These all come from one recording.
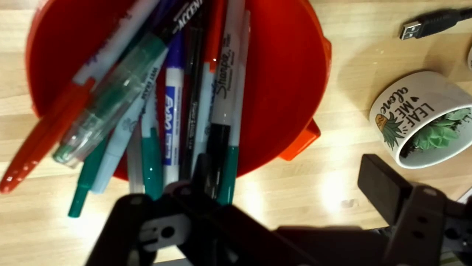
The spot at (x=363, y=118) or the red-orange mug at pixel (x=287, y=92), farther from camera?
That's the spot at (x=363, y=118).
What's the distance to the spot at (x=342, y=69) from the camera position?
Maybe 9.2 in.
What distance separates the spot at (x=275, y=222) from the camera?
About 16.9 in from the camera.
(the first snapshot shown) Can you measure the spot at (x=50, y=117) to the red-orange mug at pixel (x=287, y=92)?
Just about 4.8 in.
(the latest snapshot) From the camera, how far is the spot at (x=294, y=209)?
It's 16.1 in away.
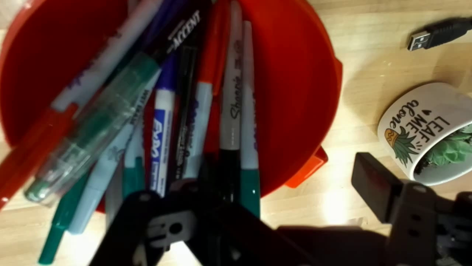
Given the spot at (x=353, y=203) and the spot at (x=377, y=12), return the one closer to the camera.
The closer one is the spot at (x=377, y=12).
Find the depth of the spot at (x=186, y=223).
Roughly 4.4 in.
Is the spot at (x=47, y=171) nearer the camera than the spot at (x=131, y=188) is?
Yes.
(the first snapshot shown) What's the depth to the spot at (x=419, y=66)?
The camera is 9.7 in from the spot at (x=419, y=66).
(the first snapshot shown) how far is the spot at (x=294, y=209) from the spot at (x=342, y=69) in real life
It's about 9.6 in.
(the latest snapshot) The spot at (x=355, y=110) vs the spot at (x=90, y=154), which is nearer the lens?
The closer one is the spot at (x=90, y=154).
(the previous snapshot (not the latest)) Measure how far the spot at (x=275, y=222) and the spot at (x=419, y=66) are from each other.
I'd say 11.5 in.
